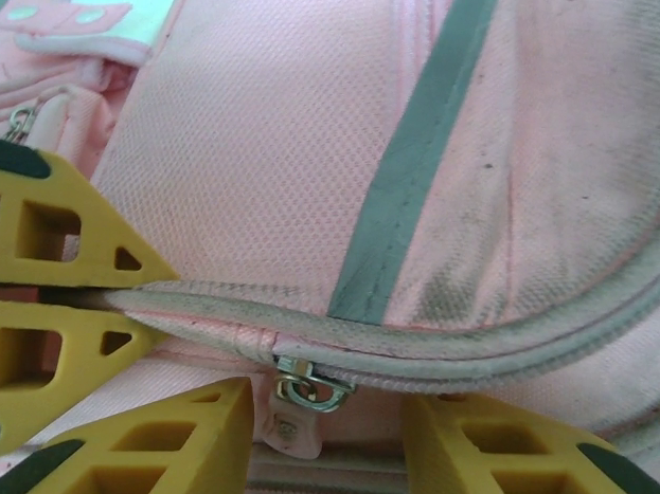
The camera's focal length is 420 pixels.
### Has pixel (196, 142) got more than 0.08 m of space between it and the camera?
Yes.

